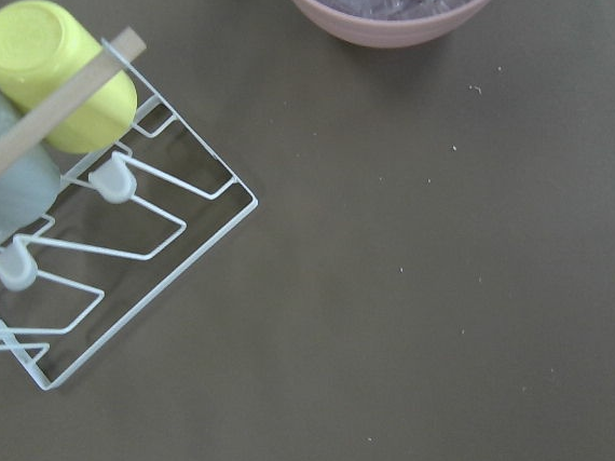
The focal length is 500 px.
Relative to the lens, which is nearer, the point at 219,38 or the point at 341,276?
the point at 341,276

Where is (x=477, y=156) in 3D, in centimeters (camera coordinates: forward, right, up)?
(40.9, 13.8, 6.1)

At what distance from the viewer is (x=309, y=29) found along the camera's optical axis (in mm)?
437

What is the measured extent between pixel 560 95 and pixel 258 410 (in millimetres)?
351

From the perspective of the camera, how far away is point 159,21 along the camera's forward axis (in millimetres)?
448

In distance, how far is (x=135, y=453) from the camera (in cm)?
39.1

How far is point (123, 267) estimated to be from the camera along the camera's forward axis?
415 mm

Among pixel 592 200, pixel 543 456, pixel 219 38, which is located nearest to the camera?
pixel 543 456

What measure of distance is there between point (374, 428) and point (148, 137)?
0.301 metres

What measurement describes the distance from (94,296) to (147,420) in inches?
4.28

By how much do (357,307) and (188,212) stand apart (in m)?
0.160

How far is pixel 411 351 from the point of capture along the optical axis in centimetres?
38.9

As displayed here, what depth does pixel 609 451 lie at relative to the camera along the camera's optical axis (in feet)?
1.207

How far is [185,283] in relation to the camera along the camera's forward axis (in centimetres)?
41.0

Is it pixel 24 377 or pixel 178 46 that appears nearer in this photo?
pixel 24 377

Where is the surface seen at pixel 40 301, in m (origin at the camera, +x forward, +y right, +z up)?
(0.415, -0.222, -0.059)

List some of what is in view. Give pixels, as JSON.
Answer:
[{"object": "wire rack", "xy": [119, 243]}]

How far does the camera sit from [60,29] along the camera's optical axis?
278 millimetres
